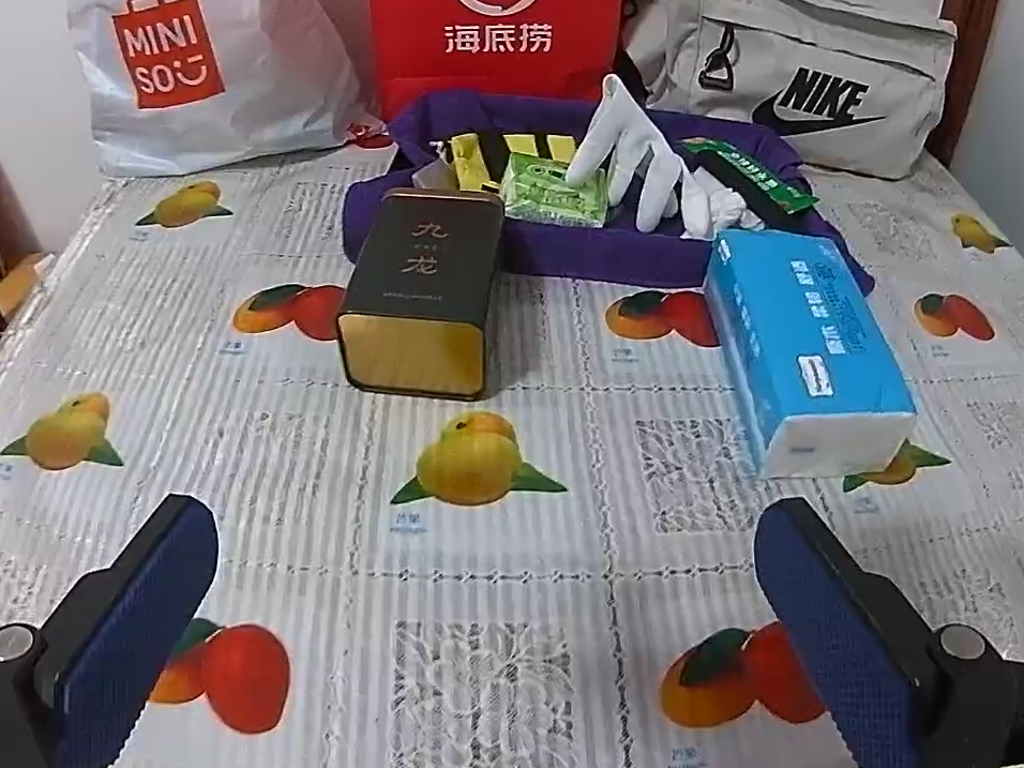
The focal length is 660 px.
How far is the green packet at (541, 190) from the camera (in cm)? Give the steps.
Real span ≈ 7.7 cm
Edge pixels: (501, 182), (605, 203)
Span in the image = √((605 - 501)² + (203 - 182)²) = 106 px
Distance = focal length · real span / span in the image = 660 · 7.7 / 106 = 47.9 cm
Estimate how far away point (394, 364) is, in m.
0.358
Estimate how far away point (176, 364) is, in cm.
38.6
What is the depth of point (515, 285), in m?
0.444
